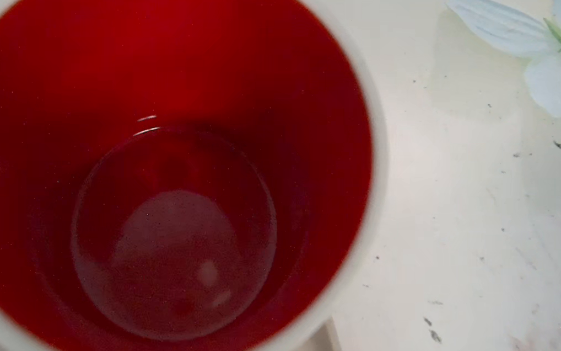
Prompt: I'm checking: the spot at pixel (523, 73) further than 4.1 inches from the camera? Answer yes or no.
Response: yes

Prompt: I'm checking: the spot at pixel (543, 233) further than 5 inches from the camera? Answer yes or no.
Response: yes

Prompt: I'm checking: the spot at pixel (492, 157) further than 4.3 inches from the camera? Answer yes or no.
Response: yes

Prompt: I'm checking: the spot at pixel (507, 40) further than 20 inches from the camera? Answer yes or no.
Response: no

Prompt: I'm checking: the spot at pixel (421, 200) further than 5 inches from the camera? Answer yes or no.
Response: yes

Prompt: I'm checking: the spot at pixel (527, 121) further than 10 inches from the camera? Answer yes or no.
Response: no

Prompt: Depth estimate for the spot at pixel (7, 5), please.
Response: approx. 2.4 inches

